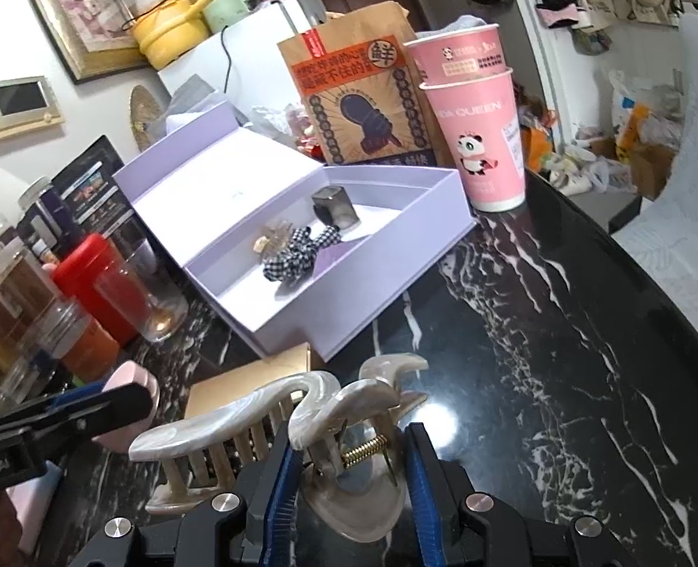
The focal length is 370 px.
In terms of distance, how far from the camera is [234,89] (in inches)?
40.53

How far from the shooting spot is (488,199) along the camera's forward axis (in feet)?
1.084

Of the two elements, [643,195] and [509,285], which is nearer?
[509,285]

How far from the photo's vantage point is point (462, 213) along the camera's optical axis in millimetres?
318

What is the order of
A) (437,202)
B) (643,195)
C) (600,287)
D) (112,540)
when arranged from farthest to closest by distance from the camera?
1. (643,195)
2. (437,202)
3. (600,287)
4. (112,540)

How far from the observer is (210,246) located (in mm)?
409

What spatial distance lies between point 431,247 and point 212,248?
0.250 meters

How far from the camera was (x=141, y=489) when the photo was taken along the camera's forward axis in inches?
9.13

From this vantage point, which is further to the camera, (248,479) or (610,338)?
(610,338)

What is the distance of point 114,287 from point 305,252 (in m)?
0.220

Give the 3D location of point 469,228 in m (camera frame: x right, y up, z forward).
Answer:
(0.110, 0.053, 0.327)

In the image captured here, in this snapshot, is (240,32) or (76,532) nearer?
(76,532)

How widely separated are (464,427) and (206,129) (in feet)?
1.881

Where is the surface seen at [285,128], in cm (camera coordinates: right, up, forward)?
(-11.3, 28.2, 62.0)

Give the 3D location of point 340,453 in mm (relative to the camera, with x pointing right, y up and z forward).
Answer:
(-3, -48, 97)

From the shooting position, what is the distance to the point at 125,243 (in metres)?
0.508

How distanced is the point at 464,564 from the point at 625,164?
2112mm

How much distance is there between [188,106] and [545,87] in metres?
1.784

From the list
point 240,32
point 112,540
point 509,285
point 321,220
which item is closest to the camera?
point 112,540

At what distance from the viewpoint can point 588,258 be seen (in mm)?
240

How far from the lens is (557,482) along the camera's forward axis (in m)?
0.136

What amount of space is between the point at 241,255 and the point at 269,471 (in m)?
0.375

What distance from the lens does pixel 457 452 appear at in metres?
0.172
